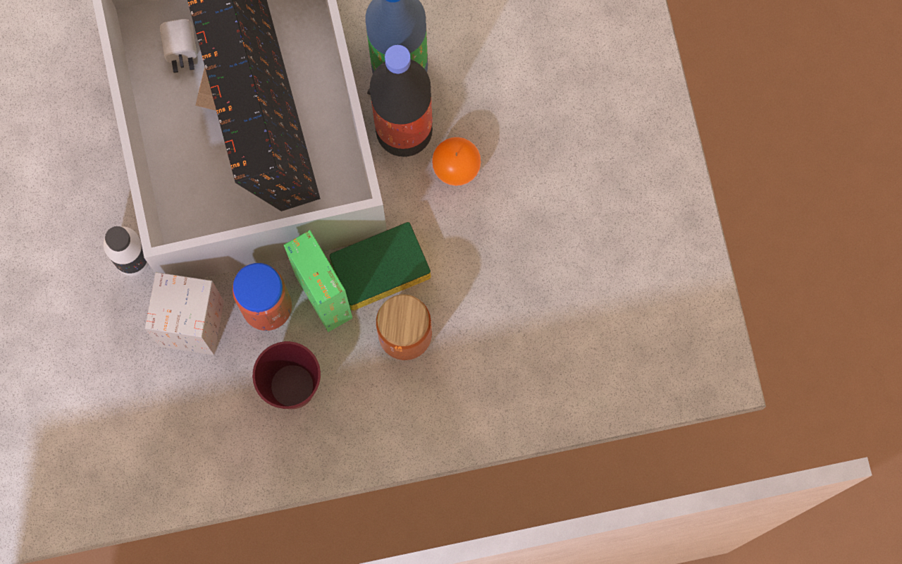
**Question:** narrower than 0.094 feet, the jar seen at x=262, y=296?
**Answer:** no

